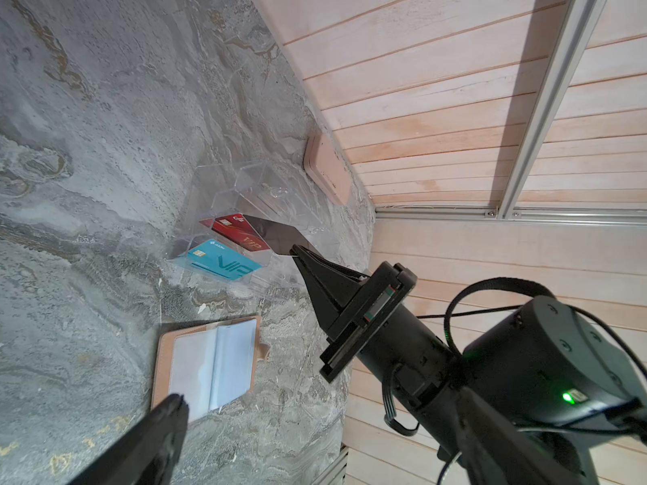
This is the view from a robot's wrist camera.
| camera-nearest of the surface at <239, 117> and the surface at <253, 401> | surface at <239, 117> |
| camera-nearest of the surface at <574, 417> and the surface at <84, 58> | surface at <574, 417> |
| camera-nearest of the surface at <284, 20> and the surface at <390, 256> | surface at <284, 20> |
